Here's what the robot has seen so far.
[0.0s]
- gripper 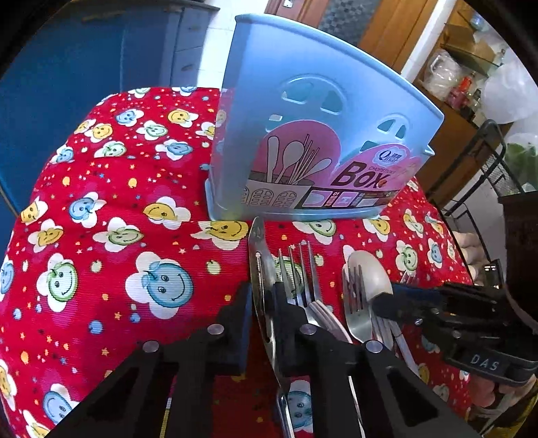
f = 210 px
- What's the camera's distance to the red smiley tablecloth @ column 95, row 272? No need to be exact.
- That's 92 mm.
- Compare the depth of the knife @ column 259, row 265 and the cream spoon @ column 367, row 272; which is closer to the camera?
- The closer one is the knife.
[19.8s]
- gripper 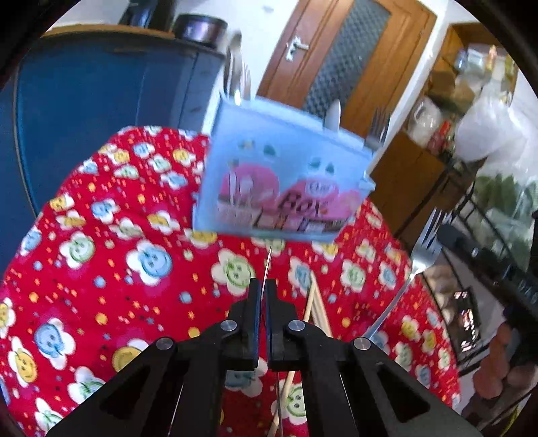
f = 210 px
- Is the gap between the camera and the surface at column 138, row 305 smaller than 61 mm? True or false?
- false
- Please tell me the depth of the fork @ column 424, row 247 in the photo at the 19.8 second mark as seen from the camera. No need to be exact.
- About 135 mm.
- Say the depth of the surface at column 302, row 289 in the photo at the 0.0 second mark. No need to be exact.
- 130 mm or so.
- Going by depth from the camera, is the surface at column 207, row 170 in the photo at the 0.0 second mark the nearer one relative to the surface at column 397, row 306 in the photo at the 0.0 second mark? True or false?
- false
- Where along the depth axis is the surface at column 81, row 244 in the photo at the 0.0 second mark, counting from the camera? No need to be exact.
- It's about 102 mm away.
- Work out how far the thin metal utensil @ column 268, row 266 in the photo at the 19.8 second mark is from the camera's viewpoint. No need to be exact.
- The camera is 194 mm from the thin metal utensil @ column 268, row 266 in the photo at the 19.8 second mark.
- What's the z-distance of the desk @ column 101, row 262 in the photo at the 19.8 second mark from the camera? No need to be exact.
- The desk @ column 101, row 262 in the photo at the 19.8 second mark sits about 132 mm away.
